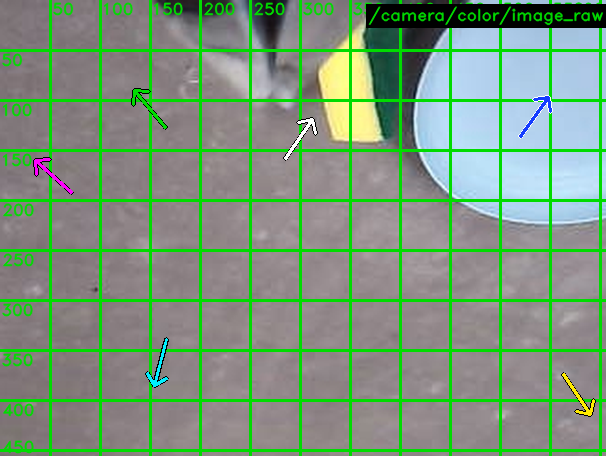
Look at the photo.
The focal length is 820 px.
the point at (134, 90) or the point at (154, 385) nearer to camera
the point at (134, 90)
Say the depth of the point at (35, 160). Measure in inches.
~18.2 in
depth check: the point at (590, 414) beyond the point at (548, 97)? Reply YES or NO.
YES
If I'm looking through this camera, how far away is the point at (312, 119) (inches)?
~18.1 in
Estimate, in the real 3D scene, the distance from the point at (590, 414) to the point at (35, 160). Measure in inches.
~20.8 in
